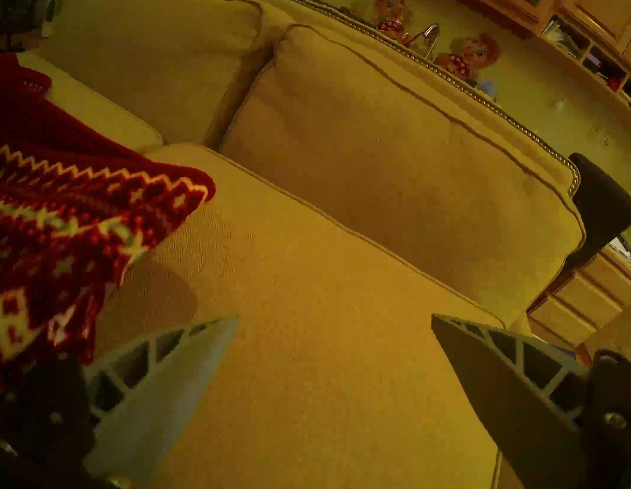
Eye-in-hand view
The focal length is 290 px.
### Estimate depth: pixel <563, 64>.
121.6 centimetres

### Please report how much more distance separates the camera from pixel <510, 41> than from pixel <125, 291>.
114.7 centimetres

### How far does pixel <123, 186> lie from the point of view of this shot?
18.6 centimetres

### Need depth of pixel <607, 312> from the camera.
132.2 centimetres

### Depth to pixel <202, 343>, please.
9.1 centimetres

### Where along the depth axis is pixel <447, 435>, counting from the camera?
24.6 centimetres

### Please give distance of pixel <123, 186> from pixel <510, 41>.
206.1 centimetres

